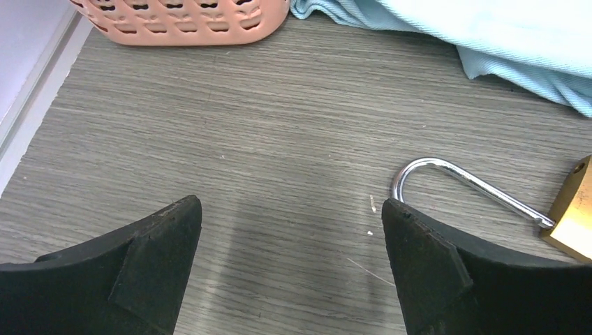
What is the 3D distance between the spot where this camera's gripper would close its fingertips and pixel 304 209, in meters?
0.04

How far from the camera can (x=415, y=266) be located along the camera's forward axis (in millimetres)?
110

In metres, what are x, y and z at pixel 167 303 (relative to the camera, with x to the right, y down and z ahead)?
(-0.047, 0.049, 0.110)

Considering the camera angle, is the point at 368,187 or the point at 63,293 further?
the point at 368,187

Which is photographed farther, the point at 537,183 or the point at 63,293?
the point at 537,183

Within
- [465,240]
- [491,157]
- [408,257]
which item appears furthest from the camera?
[491,157]

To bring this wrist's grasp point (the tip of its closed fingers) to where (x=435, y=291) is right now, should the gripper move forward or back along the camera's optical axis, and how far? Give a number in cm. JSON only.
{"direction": "back", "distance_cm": 5.5}

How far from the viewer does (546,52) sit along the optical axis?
0.17 metres

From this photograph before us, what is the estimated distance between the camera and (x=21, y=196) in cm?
20.6

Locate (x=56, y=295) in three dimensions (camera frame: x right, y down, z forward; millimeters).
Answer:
(-48, 25, 60)

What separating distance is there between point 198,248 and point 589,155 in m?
0.24

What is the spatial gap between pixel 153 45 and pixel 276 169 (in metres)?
0.14

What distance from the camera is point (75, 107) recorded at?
0.23m

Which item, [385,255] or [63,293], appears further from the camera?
[385,255]

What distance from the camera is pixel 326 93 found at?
215mm

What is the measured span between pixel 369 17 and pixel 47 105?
0.25 meters

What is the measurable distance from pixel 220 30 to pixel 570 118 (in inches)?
9.39

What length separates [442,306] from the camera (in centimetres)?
9.0

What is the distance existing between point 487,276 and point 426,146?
139 millimetres

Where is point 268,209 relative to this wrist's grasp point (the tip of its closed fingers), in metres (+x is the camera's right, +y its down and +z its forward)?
(-0.015, 0.007, 0.039)

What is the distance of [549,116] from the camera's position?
19.5 cm

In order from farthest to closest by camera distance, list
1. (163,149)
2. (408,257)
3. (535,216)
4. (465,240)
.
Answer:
(163,149)
(535,216)
(408,257)
(465,240)

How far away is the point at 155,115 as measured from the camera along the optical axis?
0.22m

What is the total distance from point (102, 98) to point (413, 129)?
0.23 meters

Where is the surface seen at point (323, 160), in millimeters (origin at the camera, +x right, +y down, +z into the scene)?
(18, -6, 197)

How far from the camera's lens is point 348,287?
0.17 meters

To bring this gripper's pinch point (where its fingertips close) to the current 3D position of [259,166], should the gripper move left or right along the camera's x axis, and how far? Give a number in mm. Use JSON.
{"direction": "left", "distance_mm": 22}
